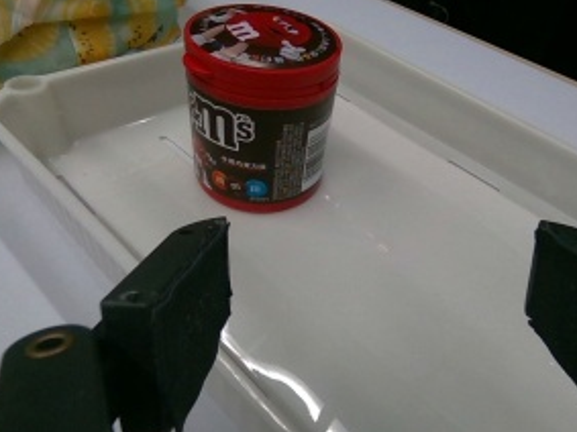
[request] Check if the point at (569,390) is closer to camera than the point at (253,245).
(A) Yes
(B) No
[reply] A
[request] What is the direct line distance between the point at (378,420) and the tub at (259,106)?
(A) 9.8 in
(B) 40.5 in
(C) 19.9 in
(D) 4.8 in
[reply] D
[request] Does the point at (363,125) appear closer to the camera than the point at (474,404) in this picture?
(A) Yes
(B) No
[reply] B
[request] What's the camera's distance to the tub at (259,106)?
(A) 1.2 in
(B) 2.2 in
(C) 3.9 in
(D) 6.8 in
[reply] D
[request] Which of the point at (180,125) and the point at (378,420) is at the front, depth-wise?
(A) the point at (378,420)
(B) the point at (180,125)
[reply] A
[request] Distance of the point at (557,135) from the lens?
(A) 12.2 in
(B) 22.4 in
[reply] A
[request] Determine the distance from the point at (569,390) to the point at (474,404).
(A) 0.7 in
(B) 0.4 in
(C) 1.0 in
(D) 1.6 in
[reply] D
